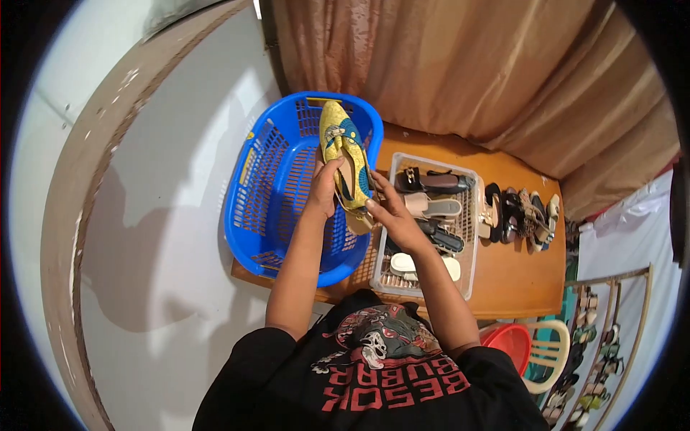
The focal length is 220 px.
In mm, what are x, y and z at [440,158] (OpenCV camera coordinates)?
(388, -237, 882)

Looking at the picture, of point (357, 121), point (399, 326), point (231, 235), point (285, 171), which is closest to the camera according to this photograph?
point (399, 326)

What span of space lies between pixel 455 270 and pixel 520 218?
445mm

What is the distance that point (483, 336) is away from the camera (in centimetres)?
80.0

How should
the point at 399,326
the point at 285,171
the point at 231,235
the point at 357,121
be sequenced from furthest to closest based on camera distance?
the point at 285,171
the point at 357,121
the point at 231,235
the point at 399,326

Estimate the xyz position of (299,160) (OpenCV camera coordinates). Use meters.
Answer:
(-0.198, -0.204, 0.830)

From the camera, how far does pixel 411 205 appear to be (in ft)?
2.386

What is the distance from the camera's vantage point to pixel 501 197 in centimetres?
77.3

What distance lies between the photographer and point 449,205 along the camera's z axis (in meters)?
0.667

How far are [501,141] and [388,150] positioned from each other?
0.510m

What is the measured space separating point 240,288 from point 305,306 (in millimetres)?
644

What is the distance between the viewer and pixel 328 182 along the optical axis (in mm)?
398

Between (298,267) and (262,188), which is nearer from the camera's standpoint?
(298,267)

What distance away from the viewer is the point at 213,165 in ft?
1.816

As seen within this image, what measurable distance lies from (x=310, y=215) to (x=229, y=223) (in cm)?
29.8

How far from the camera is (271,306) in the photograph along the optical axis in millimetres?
377

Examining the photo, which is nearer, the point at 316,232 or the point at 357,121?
the point at 316,232

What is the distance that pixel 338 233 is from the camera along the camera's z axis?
758 millimetres

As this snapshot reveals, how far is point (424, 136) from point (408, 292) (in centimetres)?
64.9

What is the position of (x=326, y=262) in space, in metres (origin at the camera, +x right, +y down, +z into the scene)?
(-0.084, 0.172, 0.762)

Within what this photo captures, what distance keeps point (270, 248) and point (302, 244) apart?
37.3 centimetres

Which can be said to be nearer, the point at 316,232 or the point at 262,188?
the point at 316,232

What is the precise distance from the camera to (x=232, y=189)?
564 millimetres
